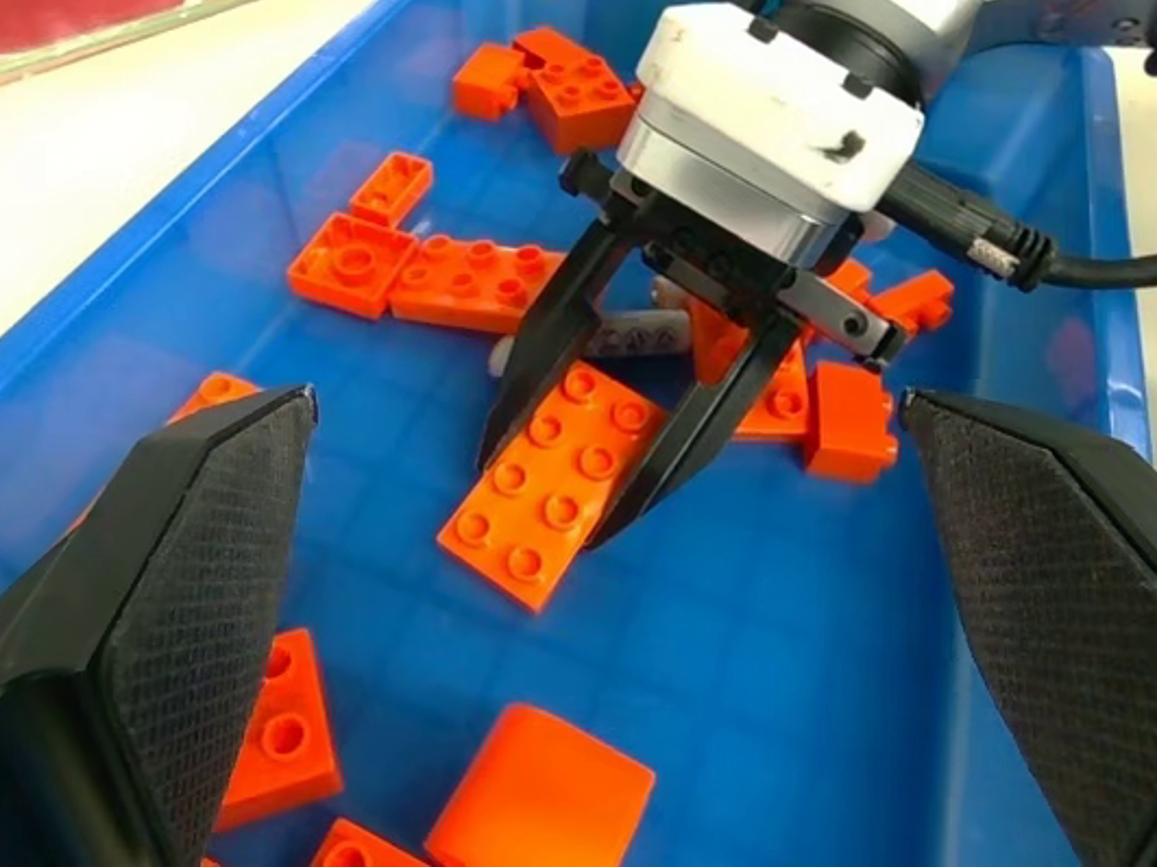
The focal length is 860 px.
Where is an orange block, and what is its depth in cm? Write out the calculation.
Position in the image: (524, 519)
Edge pixels: (486, 576), (615, 382)
Span in pixels = √((615 - 486)² + (576 - 382)²) = 233 px
Actual span ≈ 6.0 cm
Distance from the camera = focal length × actual span / span in pixels = 860 × 6.0 / 233 = 22.1 cm
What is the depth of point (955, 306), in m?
0.273
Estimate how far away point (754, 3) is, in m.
0.210
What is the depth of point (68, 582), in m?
0.062
